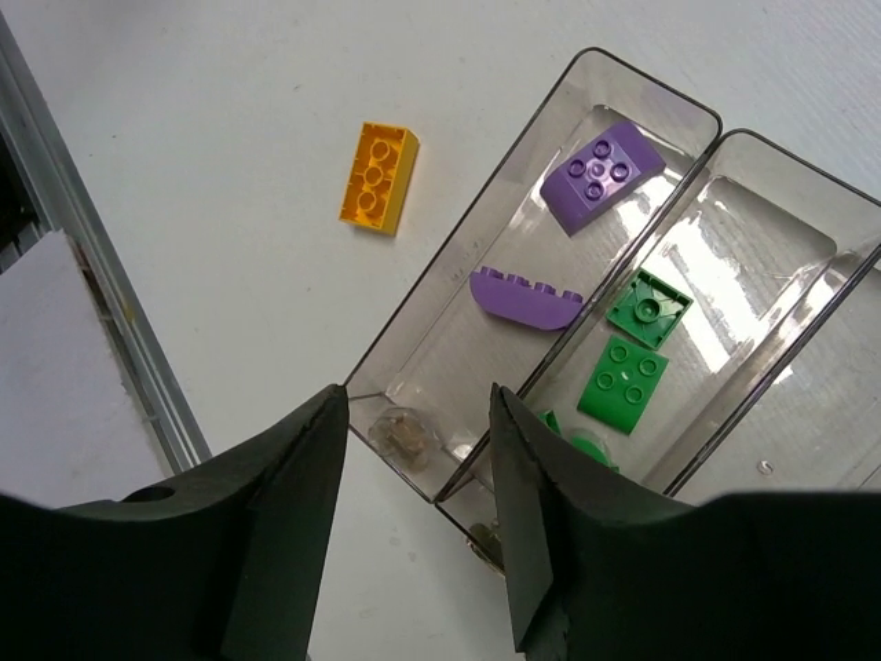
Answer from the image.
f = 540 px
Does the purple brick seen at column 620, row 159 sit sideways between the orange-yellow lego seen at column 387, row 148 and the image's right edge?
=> yes
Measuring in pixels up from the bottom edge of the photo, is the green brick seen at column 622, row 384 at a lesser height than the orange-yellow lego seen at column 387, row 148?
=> yes
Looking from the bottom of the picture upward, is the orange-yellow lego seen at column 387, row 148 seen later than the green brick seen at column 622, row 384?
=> yes
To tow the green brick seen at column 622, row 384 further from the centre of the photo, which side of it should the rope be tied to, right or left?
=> right
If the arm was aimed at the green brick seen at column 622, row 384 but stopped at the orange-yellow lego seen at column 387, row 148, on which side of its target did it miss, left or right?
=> left
